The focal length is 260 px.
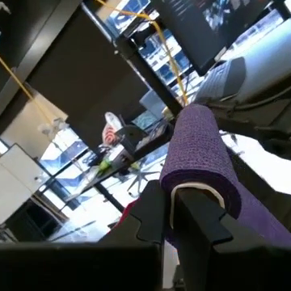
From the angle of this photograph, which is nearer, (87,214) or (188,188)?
(188,188)

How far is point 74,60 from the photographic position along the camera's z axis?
10.933ft

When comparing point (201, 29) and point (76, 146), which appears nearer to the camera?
point (201, 29)

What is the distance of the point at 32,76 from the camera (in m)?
3.616

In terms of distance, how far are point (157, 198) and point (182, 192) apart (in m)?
0.011

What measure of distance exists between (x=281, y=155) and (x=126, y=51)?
681 millimetres

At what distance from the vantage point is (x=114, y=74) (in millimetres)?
3254

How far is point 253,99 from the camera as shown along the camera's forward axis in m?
0.767

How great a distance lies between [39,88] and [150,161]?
1872 mm

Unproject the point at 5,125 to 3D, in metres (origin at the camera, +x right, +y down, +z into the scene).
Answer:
(-2.250, -0.318, 4.163)

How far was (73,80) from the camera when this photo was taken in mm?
3462

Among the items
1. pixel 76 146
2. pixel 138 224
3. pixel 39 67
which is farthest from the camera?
pixel 76 146

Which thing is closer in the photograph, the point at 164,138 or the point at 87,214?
the point at 164,138

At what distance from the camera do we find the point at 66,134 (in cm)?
388.8

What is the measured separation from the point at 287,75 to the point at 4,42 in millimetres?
3775

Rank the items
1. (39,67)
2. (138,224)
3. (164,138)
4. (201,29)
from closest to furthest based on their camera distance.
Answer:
1. (138,224)
2. (201,29)
3. (164,138)
4. (39,67)

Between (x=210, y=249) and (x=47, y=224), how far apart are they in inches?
194.63

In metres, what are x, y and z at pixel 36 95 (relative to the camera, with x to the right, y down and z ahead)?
(-1.571, -0.725, 3.736)

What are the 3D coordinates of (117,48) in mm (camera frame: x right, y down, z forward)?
(-100, -337, 913)

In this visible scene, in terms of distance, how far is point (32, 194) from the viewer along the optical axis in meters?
4.231

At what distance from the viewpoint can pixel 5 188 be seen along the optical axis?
4063mm

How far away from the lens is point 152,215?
2.87 inches

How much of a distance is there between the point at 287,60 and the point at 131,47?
19.26 inches
